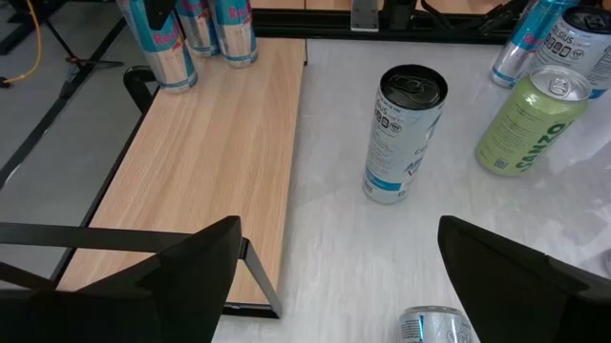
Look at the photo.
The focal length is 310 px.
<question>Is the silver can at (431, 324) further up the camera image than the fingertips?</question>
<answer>No.</answer>
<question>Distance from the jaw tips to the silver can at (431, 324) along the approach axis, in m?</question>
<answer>0.089m.</answer>
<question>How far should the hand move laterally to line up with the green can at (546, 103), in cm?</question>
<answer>21.9cm to the right.</answer>
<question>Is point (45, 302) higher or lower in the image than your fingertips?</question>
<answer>Lower.</answer>
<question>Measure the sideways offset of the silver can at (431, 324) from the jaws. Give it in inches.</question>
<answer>3.4in to the right.</answer>
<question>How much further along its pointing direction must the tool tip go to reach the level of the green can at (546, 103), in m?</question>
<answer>0.205m.</answer>
